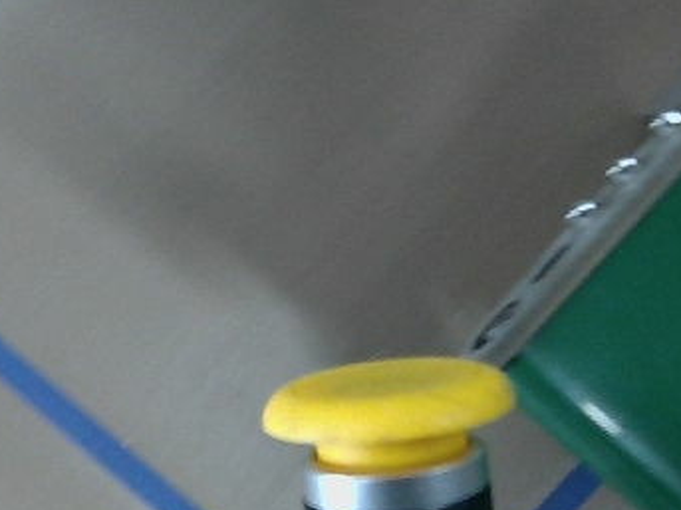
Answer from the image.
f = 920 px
**Estimate how far from the lens the spot at pixel x=640, y=217 is.
(A) 197 mm (B) 307 mm (C) 478 mm (D) 127 mm**
(A)

**Tell me the distance between the camera and the spot at pixel x=88, y=370.
(A) 131 mm (B) 289 mm**
(B)

**please estimate depth for the spot at pixel x=356, y=56
(A) 138 mm (B) 552 mm (C) 1103 mm (D) 276 mm**
(D)

**Does the spot at pixel x=255, y=106 lie beyond 120 mm of the camera?
(A) Yes (B) No**
(A)

**500 mm: is the spot at pixel x=306, y=44 farther than that from the camera?
(A) No (B) Yes**
(A)

**the depth at the spot at pixel x=497, y=455?
(A) 283 mm (B) 1873 mm (C) 531 mm (D) 997 mm**
(A)

**Camera distance of the spot at pixel x=487, y=193?
(A) 140 mm (B) 277 mm**
(B)

